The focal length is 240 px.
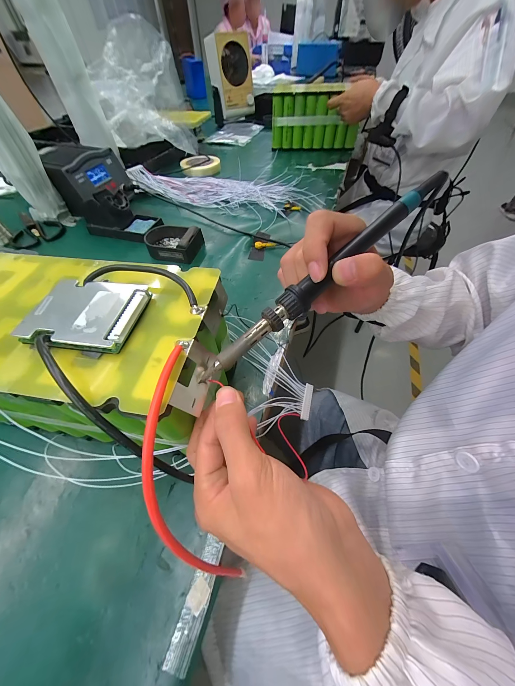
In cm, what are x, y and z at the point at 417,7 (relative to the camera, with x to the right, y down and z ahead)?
(42.6, -89.3, 64.6)

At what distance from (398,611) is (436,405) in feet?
0.701

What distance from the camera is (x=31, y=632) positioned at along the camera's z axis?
0.192m

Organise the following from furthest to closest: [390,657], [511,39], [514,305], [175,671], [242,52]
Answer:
1. [242,52]
2. [511,39]
3. [514,305]
4. [175,671]
5. [390,657]

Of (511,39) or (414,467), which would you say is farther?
(511,39)

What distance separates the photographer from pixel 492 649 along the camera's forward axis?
11.7 cm

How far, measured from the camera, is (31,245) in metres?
0.510

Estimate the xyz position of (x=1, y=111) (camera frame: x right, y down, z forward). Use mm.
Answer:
(-453, -409, 429)

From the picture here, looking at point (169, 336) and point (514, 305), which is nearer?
point (169, 336)

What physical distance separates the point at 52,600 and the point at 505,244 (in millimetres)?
558

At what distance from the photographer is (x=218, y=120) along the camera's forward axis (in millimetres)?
1072

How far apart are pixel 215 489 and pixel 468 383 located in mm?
272

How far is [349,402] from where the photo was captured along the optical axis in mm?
497

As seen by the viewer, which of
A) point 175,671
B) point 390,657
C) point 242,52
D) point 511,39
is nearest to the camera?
point 390,657

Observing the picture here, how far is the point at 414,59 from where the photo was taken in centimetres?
64.8

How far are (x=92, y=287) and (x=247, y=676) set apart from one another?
0.405 m

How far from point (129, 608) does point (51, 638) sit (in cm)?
5.9

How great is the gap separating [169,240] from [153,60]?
51.2 centimetres

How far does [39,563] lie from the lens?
213mm

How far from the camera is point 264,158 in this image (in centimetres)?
79.8

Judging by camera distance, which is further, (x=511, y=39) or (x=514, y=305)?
(x=511, y=39)

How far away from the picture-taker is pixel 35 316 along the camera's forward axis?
7.07 inches

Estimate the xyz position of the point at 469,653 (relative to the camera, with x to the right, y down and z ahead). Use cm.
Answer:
(10.1, 14.8, 11.5)
